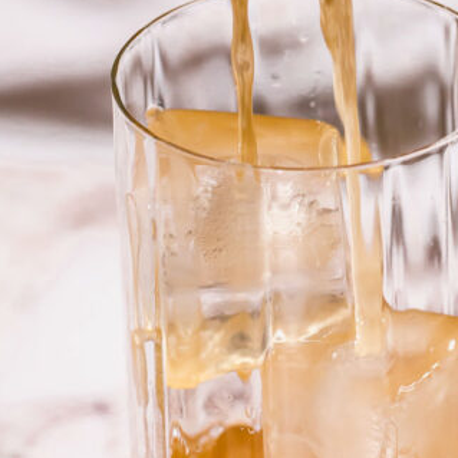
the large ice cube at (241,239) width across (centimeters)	4.8
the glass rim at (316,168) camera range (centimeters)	49.9
